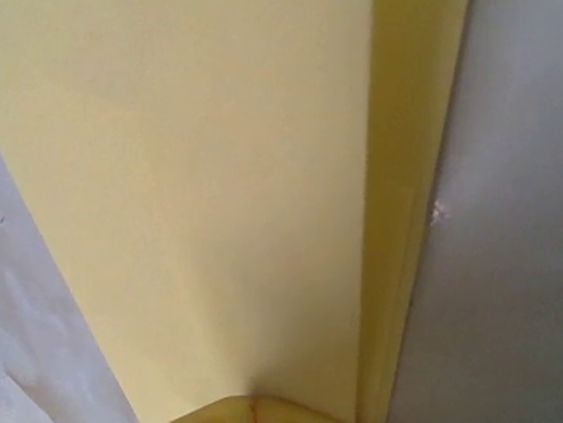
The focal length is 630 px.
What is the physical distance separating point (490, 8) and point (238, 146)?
0.03 m

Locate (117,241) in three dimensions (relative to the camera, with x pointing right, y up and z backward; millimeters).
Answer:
(-27, -5, -102)

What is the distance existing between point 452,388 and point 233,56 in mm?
47

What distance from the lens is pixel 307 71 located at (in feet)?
0.23

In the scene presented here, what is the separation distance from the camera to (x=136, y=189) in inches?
3.74

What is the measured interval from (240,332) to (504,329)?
37mm

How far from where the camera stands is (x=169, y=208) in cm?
9.1

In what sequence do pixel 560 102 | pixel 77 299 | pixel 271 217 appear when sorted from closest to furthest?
pixel 560 102 → pixel 271 217 → pixel 77 299

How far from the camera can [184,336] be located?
9.8cm

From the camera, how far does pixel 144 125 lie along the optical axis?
90mm

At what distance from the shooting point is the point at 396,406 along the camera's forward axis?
8.0cm

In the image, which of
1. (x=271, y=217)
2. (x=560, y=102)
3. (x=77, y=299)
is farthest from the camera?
(x=77, y=299)

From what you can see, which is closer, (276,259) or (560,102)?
(560,102)

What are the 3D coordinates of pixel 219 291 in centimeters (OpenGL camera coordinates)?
(-0.9, -1.1, -9.0)

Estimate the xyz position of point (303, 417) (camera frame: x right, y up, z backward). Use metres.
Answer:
(0.003, -0.027, -0.084)

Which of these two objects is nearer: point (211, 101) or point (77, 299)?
point (211, 101)

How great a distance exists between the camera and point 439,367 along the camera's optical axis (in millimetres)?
75

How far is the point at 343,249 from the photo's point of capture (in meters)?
0.07

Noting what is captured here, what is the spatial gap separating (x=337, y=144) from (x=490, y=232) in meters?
0.02

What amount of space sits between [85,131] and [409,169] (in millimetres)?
55

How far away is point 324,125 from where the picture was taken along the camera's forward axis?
0.07 metres

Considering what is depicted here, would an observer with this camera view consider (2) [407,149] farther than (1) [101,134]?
No
